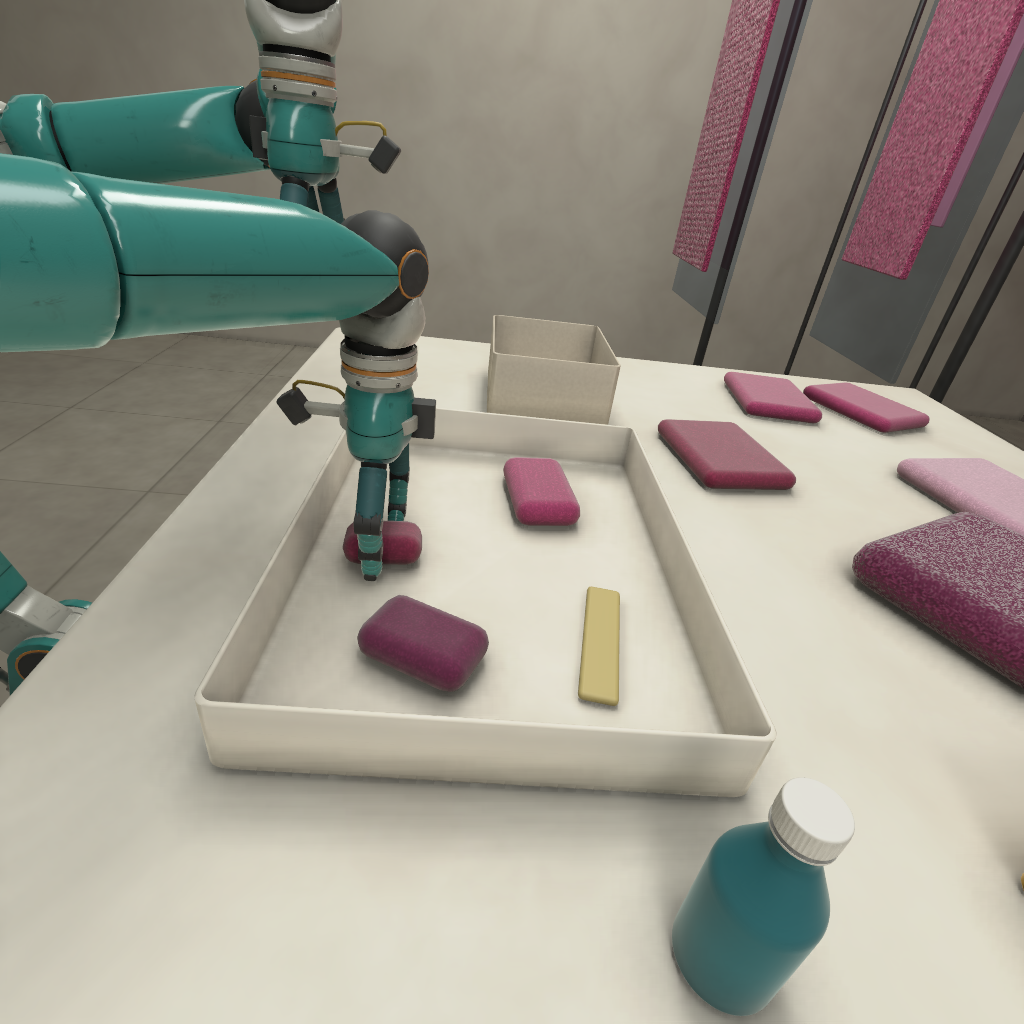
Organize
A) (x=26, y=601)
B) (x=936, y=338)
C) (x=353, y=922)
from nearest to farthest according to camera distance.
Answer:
(x=353, y=922)
(x=26, y=601)
(x=936, y=338)

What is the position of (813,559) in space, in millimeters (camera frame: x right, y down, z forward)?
(325, 51, 634)

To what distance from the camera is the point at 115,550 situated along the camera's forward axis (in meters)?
1.710

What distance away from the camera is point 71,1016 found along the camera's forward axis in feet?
0.830

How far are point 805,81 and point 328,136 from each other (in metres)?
3.325

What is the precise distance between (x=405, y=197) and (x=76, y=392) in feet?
5.970

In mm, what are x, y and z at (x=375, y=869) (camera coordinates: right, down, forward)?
(-74, 193, 317)

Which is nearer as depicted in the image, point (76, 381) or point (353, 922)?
point (353, 922)

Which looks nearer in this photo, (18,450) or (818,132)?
(18,450)

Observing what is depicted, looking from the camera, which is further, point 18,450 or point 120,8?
point 120,8

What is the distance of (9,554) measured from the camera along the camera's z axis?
1.644 m

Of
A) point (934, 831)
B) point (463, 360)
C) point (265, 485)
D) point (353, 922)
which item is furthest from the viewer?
point (463, 360)

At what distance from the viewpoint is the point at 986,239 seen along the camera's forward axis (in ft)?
7.299

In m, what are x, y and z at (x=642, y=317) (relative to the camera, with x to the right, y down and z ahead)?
(0.758, -1.129, 3.409)

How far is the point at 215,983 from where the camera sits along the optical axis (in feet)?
0.880

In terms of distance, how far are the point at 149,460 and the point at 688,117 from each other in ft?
9.574

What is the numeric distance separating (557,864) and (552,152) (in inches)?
130.84

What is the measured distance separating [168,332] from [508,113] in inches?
125.25

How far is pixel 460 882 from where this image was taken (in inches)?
12.47

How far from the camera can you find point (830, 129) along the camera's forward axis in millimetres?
2943

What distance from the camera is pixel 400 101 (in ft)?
9.322

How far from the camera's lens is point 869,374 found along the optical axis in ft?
11.888

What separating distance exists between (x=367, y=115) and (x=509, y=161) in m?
0.720
